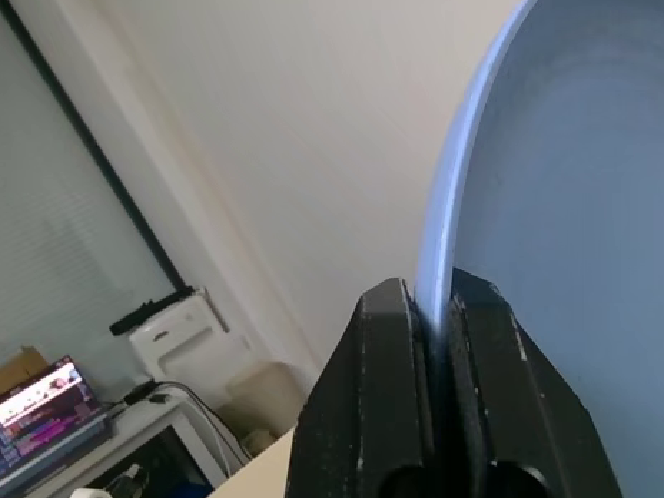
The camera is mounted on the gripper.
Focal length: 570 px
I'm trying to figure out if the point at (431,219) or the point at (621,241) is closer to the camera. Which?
The point at (431,219) is the nearer one.
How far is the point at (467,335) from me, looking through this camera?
The point at (467,335) sits about 7.1 centimetres away.
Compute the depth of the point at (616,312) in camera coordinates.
Roughly 13.7 centimetres from the viewpoint.
